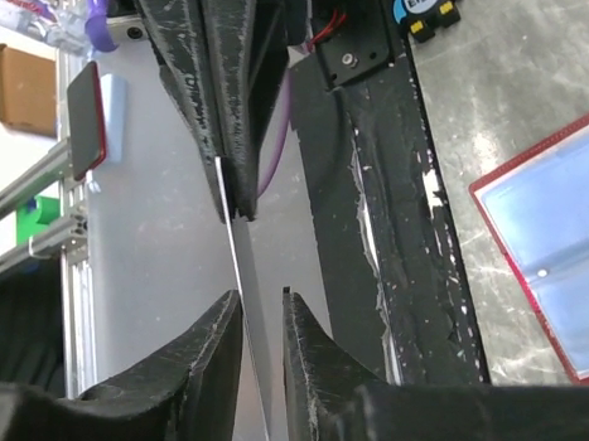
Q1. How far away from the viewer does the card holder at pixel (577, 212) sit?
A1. I'd estimate 31.5 cm.

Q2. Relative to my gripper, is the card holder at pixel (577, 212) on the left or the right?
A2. Pretty sure it's right.

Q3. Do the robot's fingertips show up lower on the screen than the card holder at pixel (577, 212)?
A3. Yes.

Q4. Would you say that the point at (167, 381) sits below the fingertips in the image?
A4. Yes.

